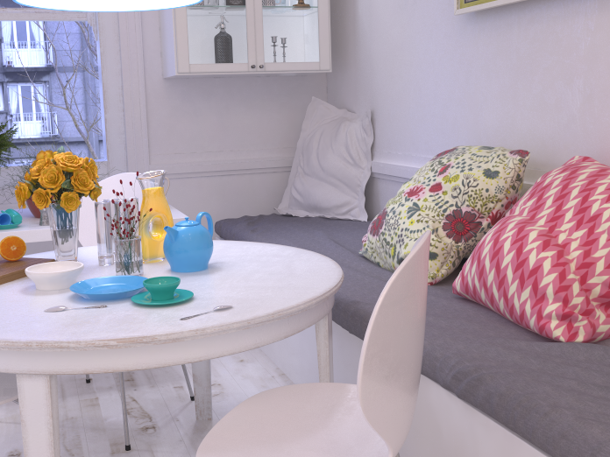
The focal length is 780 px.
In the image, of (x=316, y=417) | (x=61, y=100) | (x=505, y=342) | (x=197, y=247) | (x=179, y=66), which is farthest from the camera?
(x=61, y=100)

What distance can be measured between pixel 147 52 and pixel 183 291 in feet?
8.29

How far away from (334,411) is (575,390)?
0.49 meters

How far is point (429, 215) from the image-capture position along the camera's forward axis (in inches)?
102

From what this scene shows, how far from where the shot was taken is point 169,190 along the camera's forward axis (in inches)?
167

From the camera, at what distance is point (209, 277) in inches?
81.4

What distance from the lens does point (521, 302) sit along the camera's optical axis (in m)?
1.97

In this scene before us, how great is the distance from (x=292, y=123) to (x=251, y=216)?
0.63m

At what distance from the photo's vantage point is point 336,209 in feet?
13.1

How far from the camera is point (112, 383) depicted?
311 cm

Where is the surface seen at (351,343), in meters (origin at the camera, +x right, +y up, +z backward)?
(0.15, -0.36, -2.44)

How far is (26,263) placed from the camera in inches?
87.7

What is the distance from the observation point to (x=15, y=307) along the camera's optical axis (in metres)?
1.82

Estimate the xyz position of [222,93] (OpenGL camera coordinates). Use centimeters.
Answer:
(-46, 75, -426)

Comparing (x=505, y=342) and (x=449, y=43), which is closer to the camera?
(x=505, y=342)

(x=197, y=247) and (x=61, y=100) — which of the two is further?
(x=61, y=100)

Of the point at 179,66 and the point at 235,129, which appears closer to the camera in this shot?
the point at 179,66

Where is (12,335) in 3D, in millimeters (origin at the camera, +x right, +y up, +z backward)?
(-599, -220, -1598)

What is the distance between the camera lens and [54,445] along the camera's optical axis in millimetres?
1626

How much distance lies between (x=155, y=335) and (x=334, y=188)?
8.28 ft

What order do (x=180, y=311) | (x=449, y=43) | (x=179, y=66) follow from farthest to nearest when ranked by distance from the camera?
1. (x=179, y=66)
2. (x=449, y=43)
3. (x=180, y=311)

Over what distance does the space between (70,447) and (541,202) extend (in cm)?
166

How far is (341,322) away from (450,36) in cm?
140
